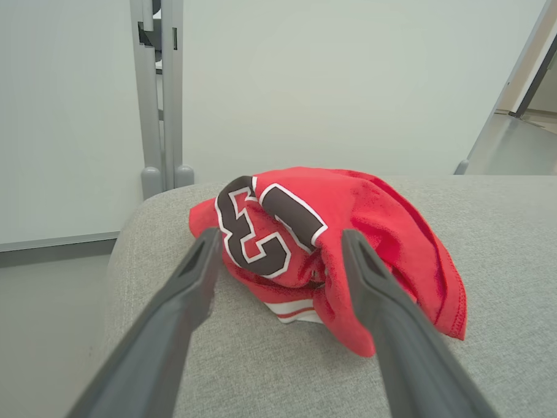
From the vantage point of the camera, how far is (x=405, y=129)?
2.769 feet

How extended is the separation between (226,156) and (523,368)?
607 mm

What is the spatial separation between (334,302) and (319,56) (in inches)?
23.78

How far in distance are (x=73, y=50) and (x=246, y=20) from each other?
0.979 feet

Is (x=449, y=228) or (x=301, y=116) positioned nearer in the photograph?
(x=449, y=228)

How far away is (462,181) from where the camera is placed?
0.490 metres

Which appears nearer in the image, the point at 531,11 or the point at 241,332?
the point at 241,332

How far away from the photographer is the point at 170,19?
0.506 metres

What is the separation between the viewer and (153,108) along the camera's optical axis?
573 mm

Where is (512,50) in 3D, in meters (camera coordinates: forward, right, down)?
(0.827, 0.646, -0.438)

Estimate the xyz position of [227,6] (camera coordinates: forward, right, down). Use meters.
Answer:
(0.527, -0.089, -0.357)

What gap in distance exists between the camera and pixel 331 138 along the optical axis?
769 millimetres

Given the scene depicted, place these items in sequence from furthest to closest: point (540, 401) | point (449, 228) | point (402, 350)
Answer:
1. point (449, 228)
2. point (540, 401)
3. point (402, 350)

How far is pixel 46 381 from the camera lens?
0.459 m

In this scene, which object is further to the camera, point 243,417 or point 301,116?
point 301,116

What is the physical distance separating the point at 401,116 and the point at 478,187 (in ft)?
1.291

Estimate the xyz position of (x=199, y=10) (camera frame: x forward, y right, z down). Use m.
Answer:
(0.514, -0.136, -0.343)

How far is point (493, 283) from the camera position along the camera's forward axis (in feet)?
0.921

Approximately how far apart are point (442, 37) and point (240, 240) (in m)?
0.797

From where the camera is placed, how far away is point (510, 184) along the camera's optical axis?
51.7 cm

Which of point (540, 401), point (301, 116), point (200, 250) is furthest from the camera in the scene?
point (301, 116)

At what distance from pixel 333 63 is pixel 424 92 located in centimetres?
29.9

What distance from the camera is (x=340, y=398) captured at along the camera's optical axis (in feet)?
0.584
